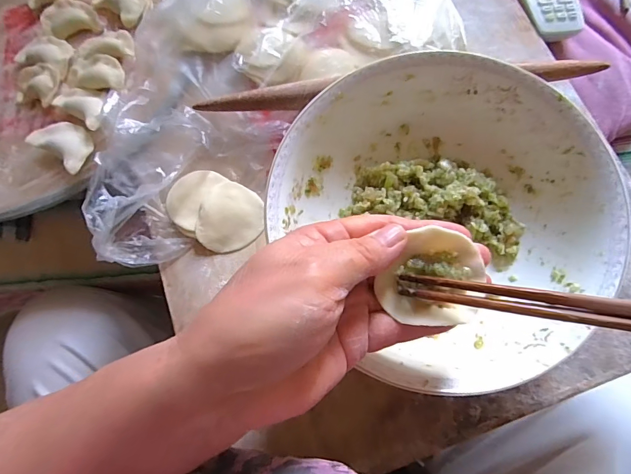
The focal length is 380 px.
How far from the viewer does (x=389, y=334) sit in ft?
0.629

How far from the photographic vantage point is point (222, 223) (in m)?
0.314

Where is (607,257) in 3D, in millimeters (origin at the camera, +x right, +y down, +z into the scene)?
(179, 13, 222)

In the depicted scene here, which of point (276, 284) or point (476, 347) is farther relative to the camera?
point (476, 347)

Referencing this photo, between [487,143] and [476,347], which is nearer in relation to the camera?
[476,347]

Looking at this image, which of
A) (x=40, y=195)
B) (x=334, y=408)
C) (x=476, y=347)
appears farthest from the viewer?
(x=40, y=195)

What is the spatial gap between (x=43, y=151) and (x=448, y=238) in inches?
13.85

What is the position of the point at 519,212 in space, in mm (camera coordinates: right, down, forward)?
(156, -19, 283)

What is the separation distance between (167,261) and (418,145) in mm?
225

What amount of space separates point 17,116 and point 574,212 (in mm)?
474

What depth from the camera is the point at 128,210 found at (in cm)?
30.0

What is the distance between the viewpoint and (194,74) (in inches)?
13.87

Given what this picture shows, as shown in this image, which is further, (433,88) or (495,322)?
(433,88)

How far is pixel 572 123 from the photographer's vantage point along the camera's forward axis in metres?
0.247

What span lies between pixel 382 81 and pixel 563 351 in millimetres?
209

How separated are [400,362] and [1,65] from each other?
0.455 m

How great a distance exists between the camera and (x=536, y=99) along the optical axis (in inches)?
10.18

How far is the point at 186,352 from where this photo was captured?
15.1cm

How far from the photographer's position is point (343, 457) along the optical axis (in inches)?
10.48

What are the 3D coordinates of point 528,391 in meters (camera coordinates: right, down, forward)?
(0.155, 0.112, 0.267)

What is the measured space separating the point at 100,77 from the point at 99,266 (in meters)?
0.220

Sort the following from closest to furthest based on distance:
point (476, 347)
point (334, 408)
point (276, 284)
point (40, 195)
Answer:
1. point (276, 284)
2. point (476, 347)
3. point (334, 408)
4. point (40, 195)

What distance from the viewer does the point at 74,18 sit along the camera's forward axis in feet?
1.250
